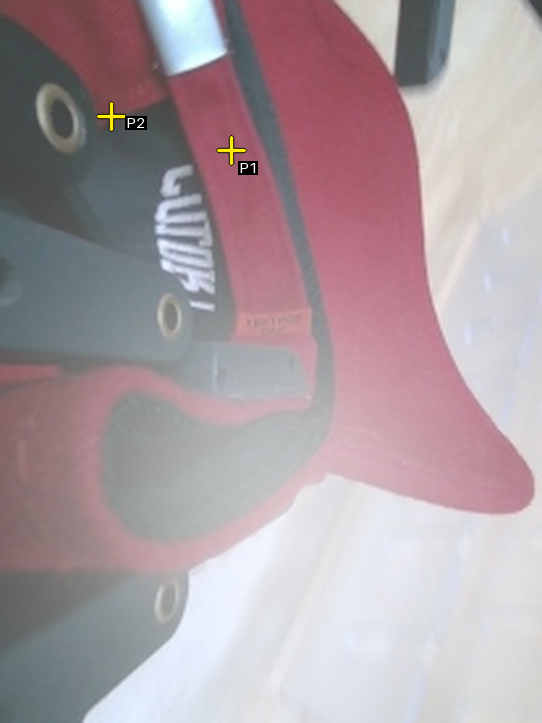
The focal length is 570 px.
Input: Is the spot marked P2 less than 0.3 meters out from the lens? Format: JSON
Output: {"estimate": true}
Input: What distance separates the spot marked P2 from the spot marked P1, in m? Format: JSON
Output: {"estimate_m": 0.033}
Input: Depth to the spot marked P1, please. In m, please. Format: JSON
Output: {"estimate_m": 0.157}
